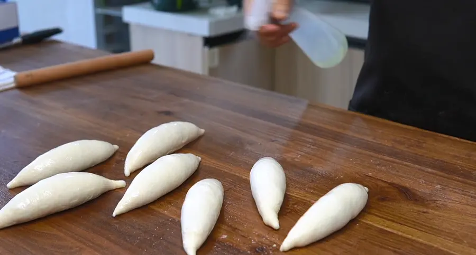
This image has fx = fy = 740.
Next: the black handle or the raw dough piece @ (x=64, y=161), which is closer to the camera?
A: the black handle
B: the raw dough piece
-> B
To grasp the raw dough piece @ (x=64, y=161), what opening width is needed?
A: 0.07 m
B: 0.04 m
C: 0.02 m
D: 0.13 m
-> B
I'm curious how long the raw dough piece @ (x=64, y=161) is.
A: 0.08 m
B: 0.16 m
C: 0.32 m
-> B
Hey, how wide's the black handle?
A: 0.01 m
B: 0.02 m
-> B
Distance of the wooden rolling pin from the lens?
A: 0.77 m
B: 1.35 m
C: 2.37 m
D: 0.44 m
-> B
